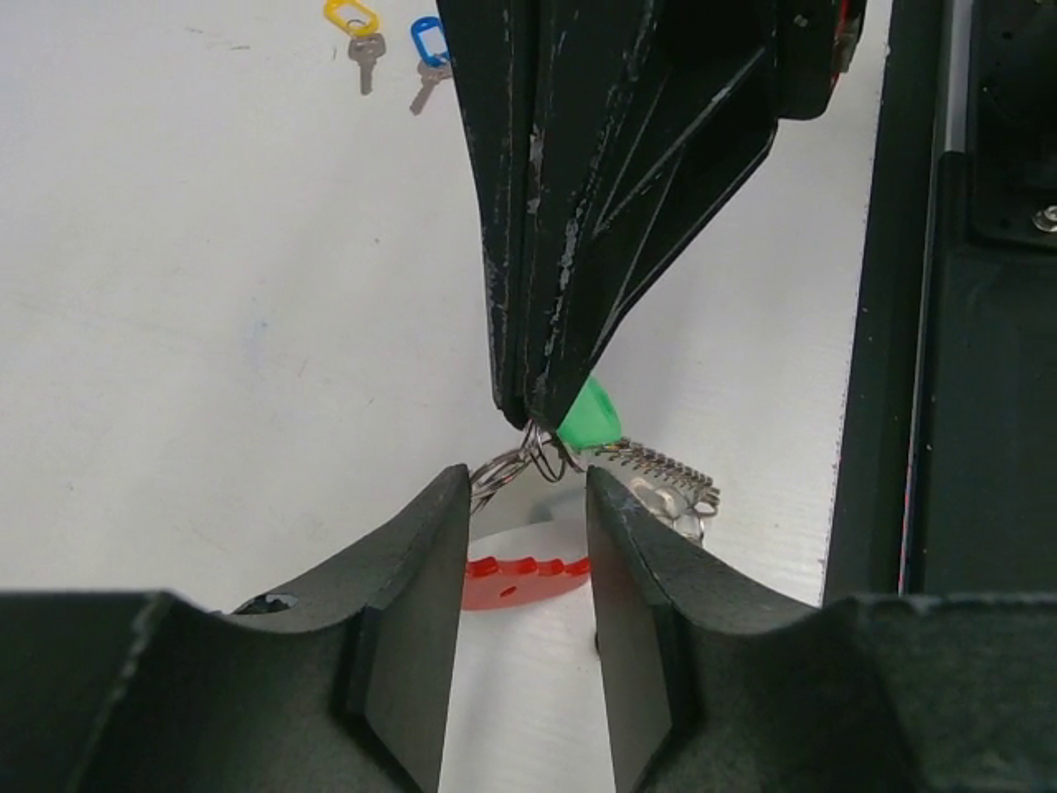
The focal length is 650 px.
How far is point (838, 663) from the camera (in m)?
0.037
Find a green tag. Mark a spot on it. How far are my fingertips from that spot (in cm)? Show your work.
Where the fingertips would meet: pixel (525, 481), depth: about 14.9 cm
Green tag: pixel (592, 422), depth: about 14.9 cm
Ahead = object depth - fingertip depth = 14.9 - 14.9 = 0.0 cm
Right of the fingertips: about 1.5 cm
Down from the fingertips: about -1.4 cm
Straight-line distance = sqrt(ahead^2 + right^2 + down^2) = sqrt(0.0^2 + 1.5^2 + (-1.4)^2) = 2.1 cm
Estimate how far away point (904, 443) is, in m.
0.305
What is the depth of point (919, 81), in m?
0.385
